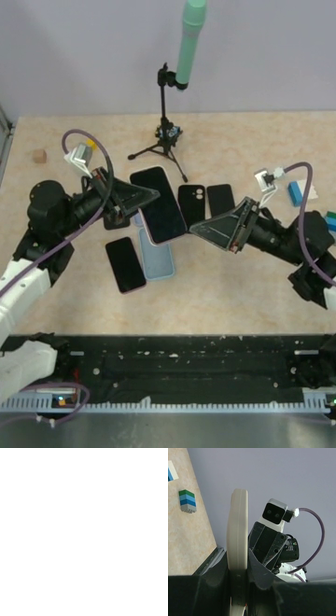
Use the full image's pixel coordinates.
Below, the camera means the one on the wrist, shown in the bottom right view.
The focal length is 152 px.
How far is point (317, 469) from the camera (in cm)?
70.2
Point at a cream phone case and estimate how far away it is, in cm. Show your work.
Pixel: (237, 518)
Edge pixels: (226, 552), (247, 552)
Size in pixels = 247 - 226 = 21 px
True size ≈ 1.3 cm
Depth = focal length × true size / size in pixels = 152 × 1.3 / 21 = 9.4 cm
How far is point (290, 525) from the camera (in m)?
0.80
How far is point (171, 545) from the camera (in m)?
0.50
